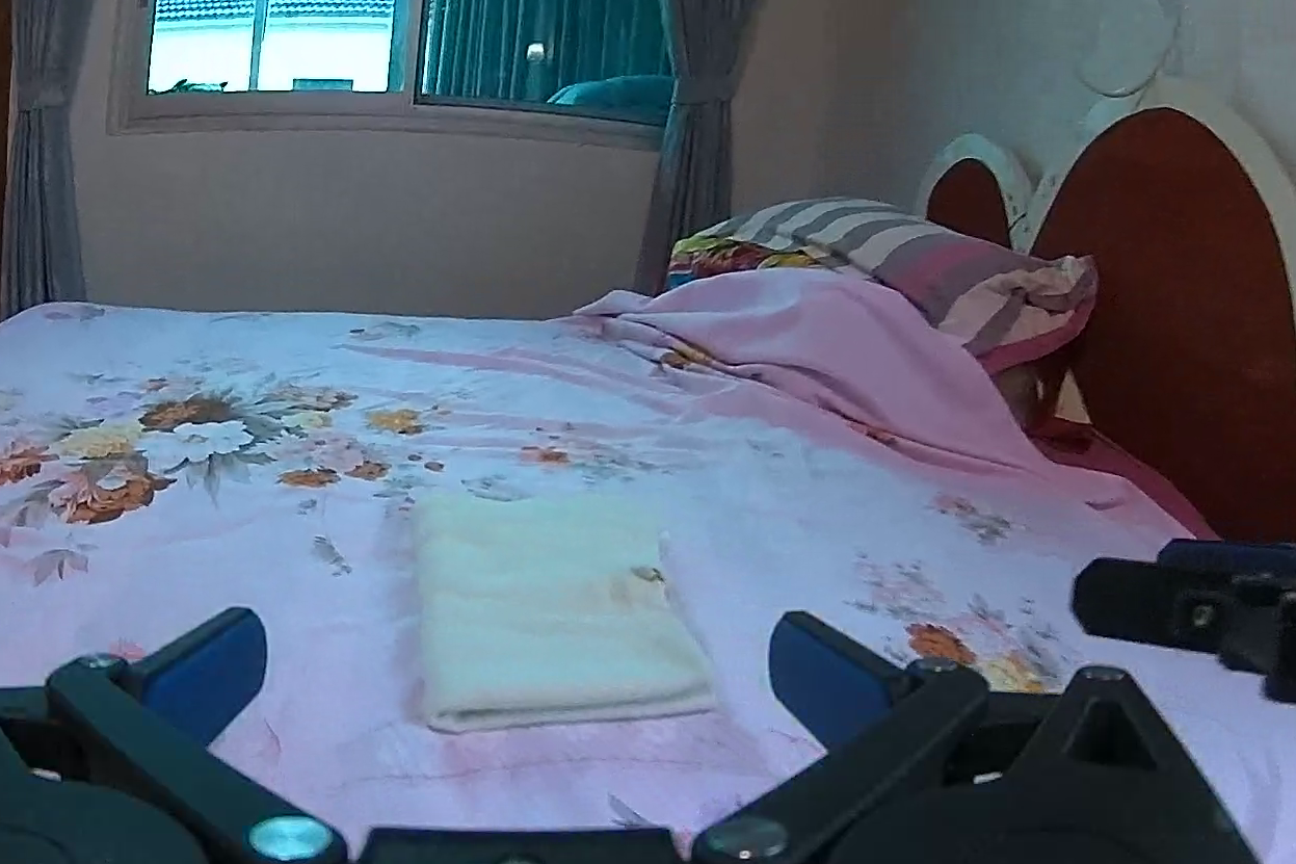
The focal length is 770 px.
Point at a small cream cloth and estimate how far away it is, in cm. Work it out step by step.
Location: (553, 623)
Opposite edges: (418, 614), (672, 602)
Apparent size = √((672 - 418)² + (614 - 602)²) = 254 px
Actual size ≈ 17.6 cm
Distance from the camera = focal length · actual size / apparent size = 770 · 17.6 / 254 = 53.4 cm
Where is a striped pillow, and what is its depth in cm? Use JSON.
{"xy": [906, 249], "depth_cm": 108.4}
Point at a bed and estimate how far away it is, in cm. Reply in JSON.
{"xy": [23, 581], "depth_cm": 48.9}
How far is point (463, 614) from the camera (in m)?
0.510
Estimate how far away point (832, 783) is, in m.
0.067
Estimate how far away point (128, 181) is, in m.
1.830
